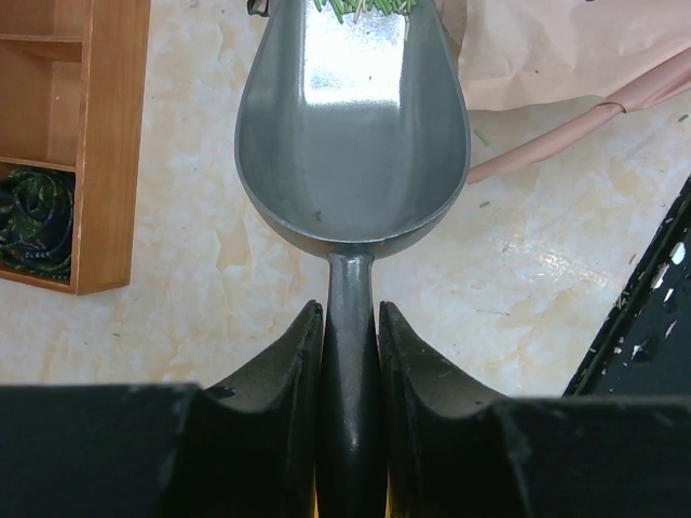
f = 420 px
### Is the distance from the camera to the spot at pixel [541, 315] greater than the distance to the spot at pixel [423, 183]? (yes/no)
yes

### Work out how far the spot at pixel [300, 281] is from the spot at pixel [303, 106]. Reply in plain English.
~14.9 cm

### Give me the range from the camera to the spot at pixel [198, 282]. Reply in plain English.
The depth is 32.2 cm.

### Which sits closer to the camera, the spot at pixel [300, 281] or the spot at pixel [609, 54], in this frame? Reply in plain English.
The spot at pixel [609, 54], I think.

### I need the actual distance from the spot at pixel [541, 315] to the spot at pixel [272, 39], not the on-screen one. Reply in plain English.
Approximately 21.3 cm.

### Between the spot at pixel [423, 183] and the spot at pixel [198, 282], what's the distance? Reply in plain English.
It's about 22.2 cm.

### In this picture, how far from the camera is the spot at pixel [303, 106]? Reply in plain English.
Close to 17.4 cm.

